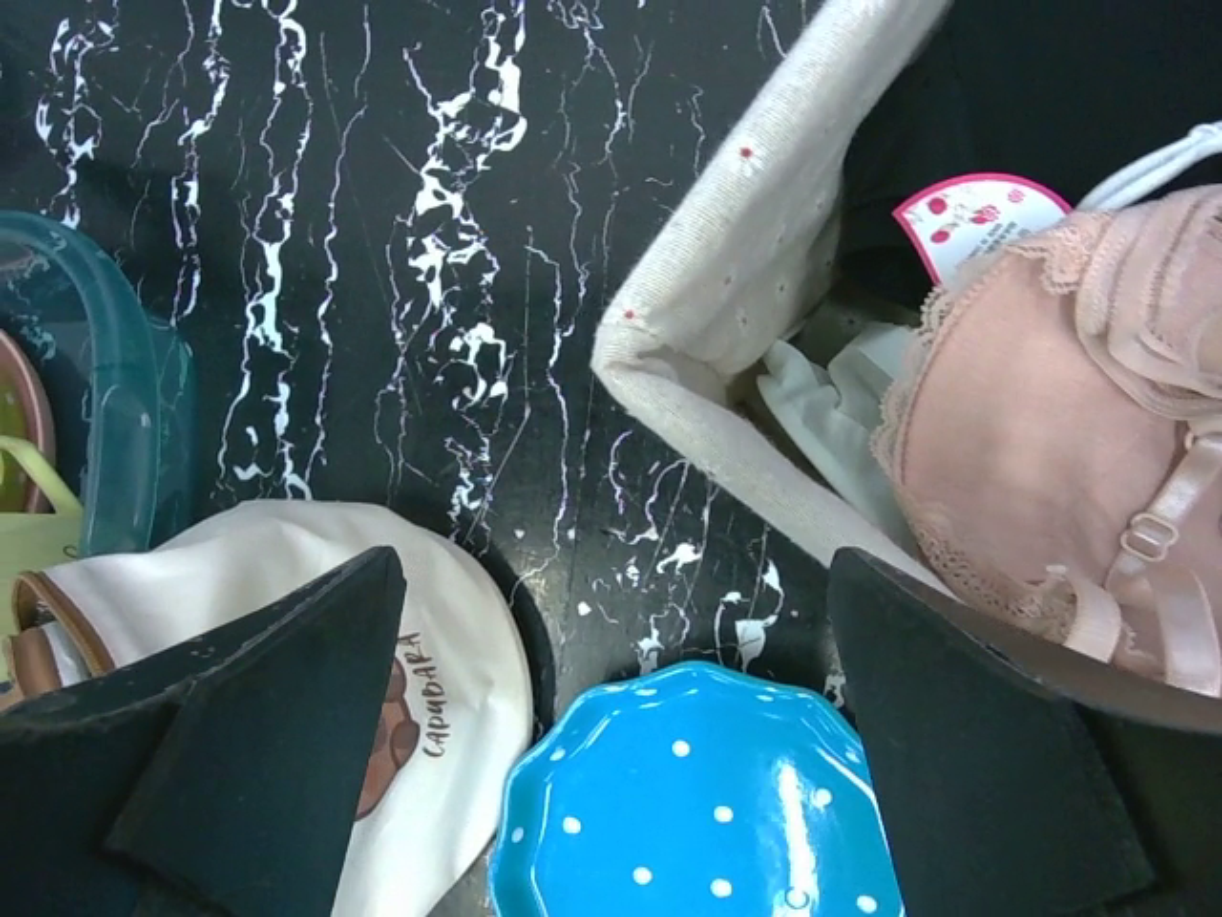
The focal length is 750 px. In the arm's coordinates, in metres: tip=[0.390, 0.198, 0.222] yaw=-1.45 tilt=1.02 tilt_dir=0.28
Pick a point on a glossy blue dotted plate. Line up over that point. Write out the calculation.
Glossy blue dotted plate: at (694, 791)
Spot straight below the gripper: (725, 562)
Offset right in the picture: about -0.016 m
Offset up in the picture: about -0.103 m
Picture right, in the arm's axes = (cos(yaw), sin(yaw)) = (cos(-1.45), sin(-1.45)) = (0.121, -0.993)
Picture up, in the arm's axes = (-sin(yaw), cos(yaw)) = (0.993, 0.121)
Move = offset right * picture right + offset up * picture up = -0.016 * (0.121, -0.993) + (-0.103) * (0.993, 0.121) = (-0.104, 0.003) m
New position = tip + move = (0.390, 0.198) + (-0.104, 0.003) = (0.286, 0.201) m
Length of the move = sqrt((-0.104)^2 + 0.003^2) = 0.104 m
Lined up before the move (within 0.02 m)? 0.104 >= 0.02, so no
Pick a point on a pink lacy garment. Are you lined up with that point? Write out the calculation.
Pink lacy garment: at (1051, 438)
Spot straight below the gripper: (725, 562)
Offset right in the picture: about 0.106 m
Offset up in the picture: about 0.033 m
Picture right, in the arm's axes = (cos(yaw), sin(yaw)) = (cos(-1.45), sin(-1.45)) = (0.121, -0.993)
Picture up, in the arm's axes = (-sin(yaw), cos(yaw)) = (0.993, 0.121)
Move = offset right * picture right + offset up * picture up = 0.106 * (0.121, -0.993) + 0.033 * (0.993, 0.121) = (0.046, -0.101) m
New position = tip + move = (0.390, 0.198) + (0.046, -0.101) = (0.436, 0.097) m
Length of the move = sqrt(0.046^2 + (-0.101)^2) = 0.111 m
Lined up (within 0.02 m)? 0.111 >= 0.02, so no
